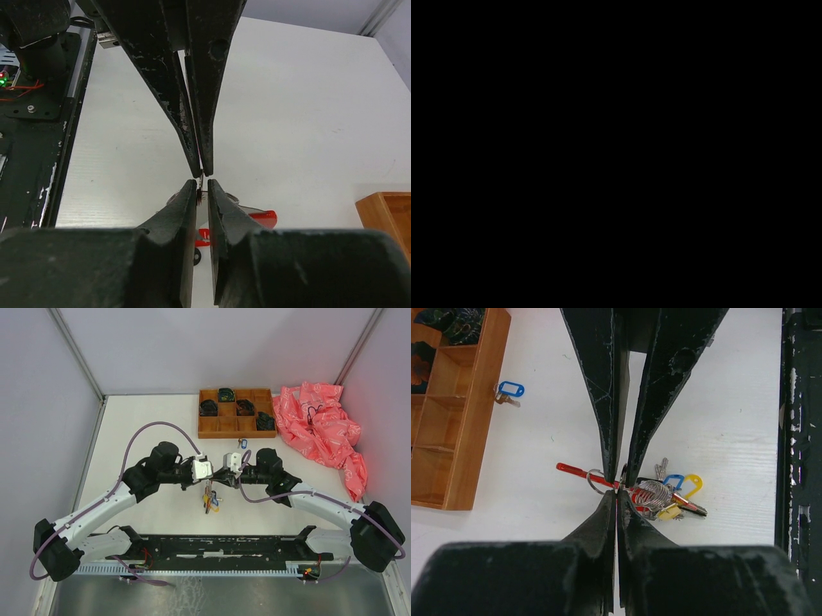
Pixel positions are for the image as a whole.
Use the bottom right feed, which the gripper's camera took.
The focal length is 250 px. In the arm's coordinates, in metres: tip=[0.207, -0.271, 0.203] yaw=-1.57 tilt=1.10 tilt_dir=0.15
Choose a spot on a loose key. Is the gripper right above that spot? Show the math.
Loose key: pixel (509, 392)
Spot straight below the gripper: (654, 502)
Offset right in the image: about -0.237 m
Offset up in the image: about 0.185 m
Image right, in the arm's axes = (cos(yaw), sin(yaw)) = (cos(-1.57), sin(-1.57)) = (0.001, -1.000)
Image up, in the arm's axes = (-sin(yaw), cos(yaw)) = (1.000, 0.001)
Move = offset right * image right + offset up * image up = -0.237 * (0.001, -1.000) + 0.185 * (1.000, 0.001) = (0.185, 0.237) m
Target = tip + move = (0.207, -0.271) + (0.185, 0.237) = (0.392, -0.034) m
Distance to move = sqrt(0.185^2 + 0.237^2) = 0.301 m
Lined up (within 0.02 m)? 0.301 >= 0.02, so no
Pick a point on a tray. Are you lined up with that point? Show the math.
Tray: pixel (475, 423)
Spot straight below the gripper: (654, 502)
Offset right in the image: about -0.272 m
Offset up in the image: about 0.124 m
Image right, in the arm's axes = (cos(yaw), sin(yaw)) = (cos(-1.57), sin(-1.57)) = (0.001, -1.000)
Image up, in the arm's axes = (-sin(yaw), cos(yaw)) = (1.000, 0.001)
Move = offset right * image right + offset up * image up = -0.272 * (0.001, -1.000) + 0.124 * (1.000, 0.001) = (0.124, 0.272) m
Target = tip + move = (0.207, -0.271) + (0.124, 0.272) = (0.331, 0.001) m
Distance to move = sqrt(0.124^2 + 0.272^2) = 0.299 m
Lined up (within 0.02 m)? 0.299 >= 0.02, so no
